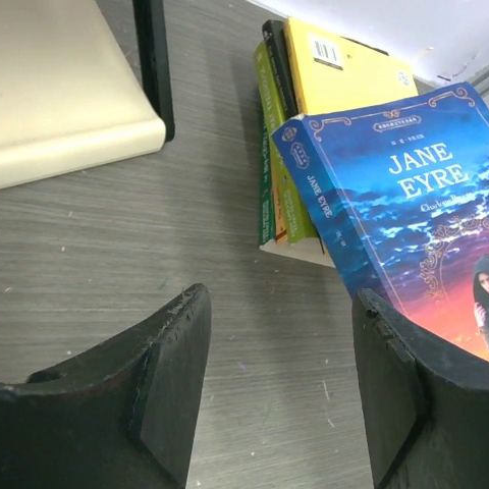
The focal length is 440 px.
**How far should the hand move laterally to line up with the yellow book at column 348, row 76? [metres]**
Right by 0.057 m.

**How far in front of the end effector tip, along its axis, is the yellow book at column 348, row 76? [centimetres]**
Approximately 28.1 cm.

